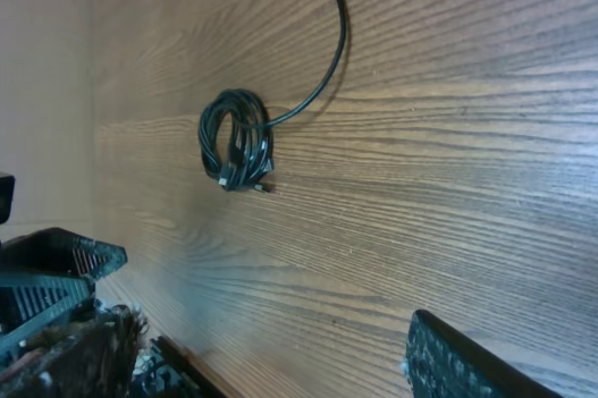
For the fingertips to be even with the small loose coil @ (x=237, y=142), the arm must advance 308 mm.
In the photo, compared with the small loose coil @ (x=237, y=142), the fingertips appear lower.
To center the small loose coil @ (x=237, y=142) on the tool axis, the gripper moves 44 mm left and 43 mm down.
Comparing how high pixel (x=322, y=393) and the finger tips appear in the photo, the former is lower.
